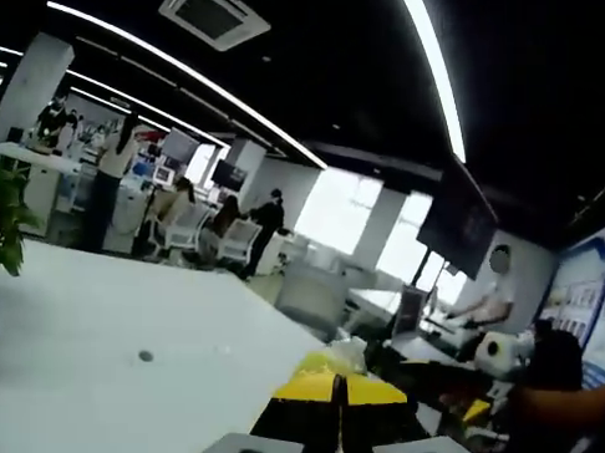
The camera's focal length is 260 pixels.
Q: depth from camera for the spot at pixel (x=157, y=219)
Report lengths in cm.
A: 263.9
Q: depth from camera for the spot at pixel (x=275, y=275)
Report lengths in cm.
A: 469.0
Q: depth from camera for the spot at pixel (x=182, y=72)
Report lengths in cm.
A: 369.3
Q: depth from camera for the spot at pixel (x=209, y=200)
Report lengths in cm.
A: 363.5
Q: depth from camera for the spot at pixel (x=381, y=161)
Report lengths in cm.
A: 428.0
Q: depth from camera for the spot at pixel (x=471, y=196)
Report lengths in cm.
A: 89.6
